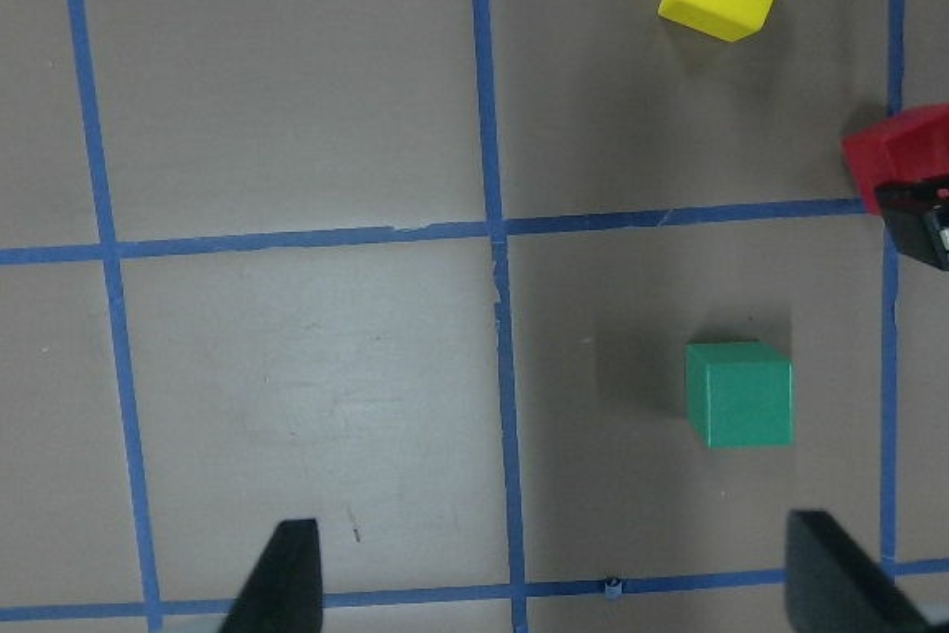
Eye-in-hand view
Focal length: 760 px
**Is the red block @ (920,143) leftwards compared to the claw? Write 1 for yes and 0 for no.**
0

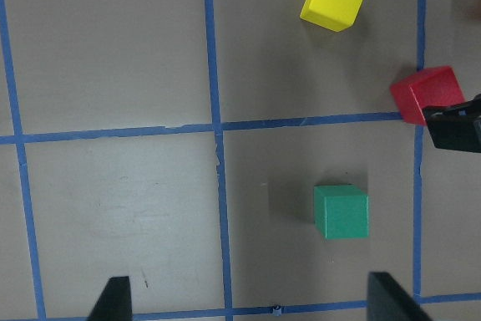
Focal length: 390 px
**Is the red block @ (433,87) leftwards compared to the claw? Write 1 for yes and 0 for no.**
0

